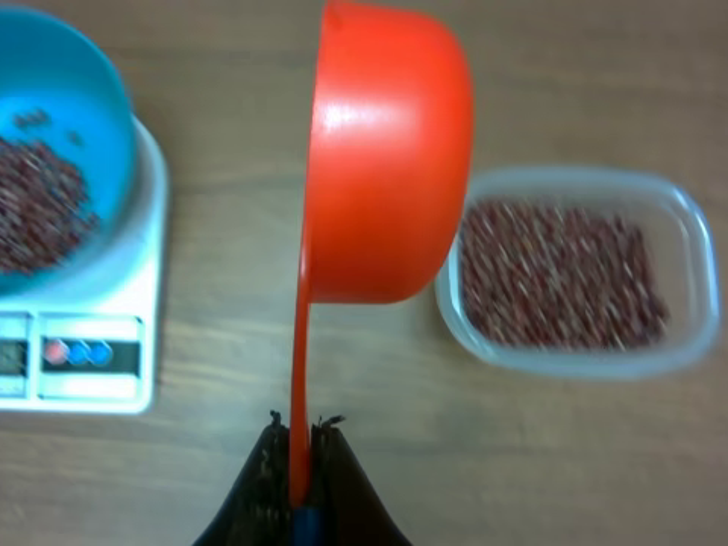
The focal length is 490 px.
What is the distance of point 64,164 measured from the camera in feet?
0.98

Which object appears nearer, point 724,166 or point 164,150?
point 164,150

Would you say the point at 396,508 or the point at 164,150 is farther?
the point at 164,150

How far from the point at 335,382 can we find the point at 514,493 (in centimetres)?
14.0

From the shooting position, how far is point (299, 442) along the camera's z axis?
7.9cm

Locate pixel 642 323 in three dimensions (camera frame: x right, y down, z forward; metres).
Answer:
(0.172, 0.032, 0.323)

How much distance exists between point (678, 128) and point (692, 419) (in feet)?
0.72

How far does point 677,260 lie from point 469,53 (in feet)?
0.69

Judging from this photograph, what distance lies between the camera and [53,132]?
30.2cm

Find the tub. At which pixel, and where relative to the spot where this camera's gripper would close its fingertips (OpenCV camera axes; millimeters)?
(701, 228), offset (206, -61, 212)

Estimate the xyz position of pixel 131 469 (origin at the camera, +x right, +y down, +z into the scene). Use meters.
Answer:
(-0.155, 0.131, 0.313)

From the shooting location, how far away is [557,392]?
35.6 centimetres

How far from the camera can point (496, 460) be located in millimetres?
342

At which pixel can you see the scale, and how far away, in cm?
(32,357), 30.0 cm

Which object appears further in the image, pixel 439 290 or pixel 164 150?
pixel 164 150

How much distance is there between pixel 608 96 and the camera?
1.321 ft

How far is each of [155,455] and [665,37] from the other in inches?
19.76

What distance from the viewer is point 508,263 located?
32.4 centimetres

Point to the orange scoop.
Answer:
[387, 152]

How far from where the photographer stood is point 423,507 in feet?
1.09
